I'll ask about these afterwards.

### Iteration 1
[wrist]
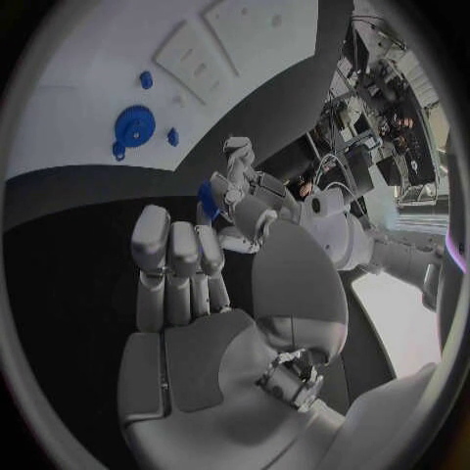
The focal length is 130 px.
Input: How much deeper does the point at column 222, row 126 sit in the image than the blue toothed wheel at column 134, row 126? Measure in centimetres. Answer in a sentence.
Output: Depth-wise, the point at column 222, row 126 exceeds the blue toothed wheel at column 134, row 126 by 14.2 cm.

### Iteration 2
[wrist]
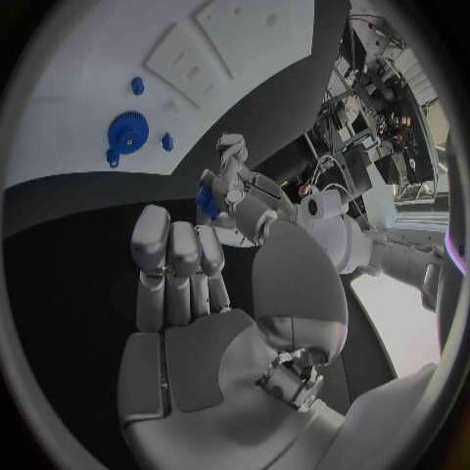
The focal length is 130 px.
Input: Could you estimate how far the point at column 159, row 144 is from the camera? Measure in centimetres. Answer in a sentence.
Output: The camera is separated from the point at column 159, row 144 by 20.3 cm.
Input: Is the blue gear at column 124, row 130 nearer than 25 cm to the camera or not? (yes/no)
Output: Yes.

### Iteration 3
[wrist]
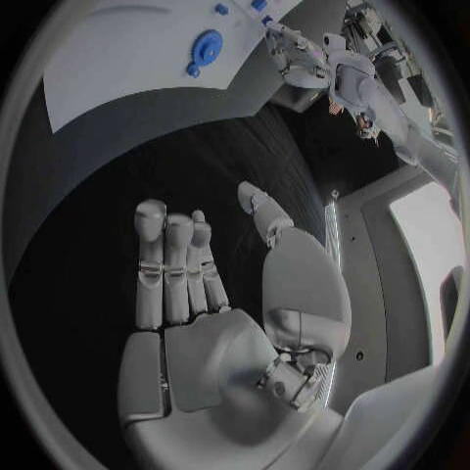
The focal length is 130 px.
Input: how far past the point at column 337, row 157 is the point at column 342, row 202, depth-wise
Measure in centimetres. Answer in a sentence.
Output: Measured from the camera, the point at column 342, row 202 sits behind the point at column 337, row 157 by 30.1 cm.
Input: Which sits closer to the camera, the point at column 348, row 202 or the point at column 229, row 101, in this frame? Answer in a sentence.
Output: Between the point at column 348, row 202 and the point at column 229, row 101, the one more in the foreground is the point at column 229, row 101.
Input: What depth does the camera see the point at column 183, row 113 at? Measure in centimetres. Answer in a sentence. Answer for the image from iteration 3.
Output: From where the picture was taken, the point at column 183, row 113 is about 25.7 cm away.
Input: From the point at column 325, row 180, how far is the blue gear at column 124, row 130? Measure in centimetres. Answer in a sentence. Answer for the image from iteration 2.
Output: A straight line from the point at column 325, row 180 to the blue gear at column 124, row 130 would be 134.4 cm long.
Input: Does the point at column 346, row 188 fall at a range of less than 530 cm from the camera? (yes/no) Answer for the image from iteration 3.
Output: Yes.
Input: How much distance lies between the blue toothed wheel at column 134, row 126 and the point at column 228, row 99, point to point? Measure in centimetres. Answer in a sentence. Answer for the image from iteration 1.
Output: Taking depth into account, the blue toothed wheel at column 134, row 126 and the point at column 228, row 99 are 16.4 cm apart.
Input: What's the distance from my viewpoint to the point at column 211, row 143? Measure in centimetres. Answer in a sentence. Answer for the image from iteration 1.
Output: The point at column 211, row 143 is at a depth of 30.1 cm.
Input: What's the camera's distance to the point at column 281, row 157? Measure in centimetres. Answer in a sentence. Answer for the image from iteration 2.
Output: The z-distance from the camera to the point at column 281, row 157 is 122.9 cm.
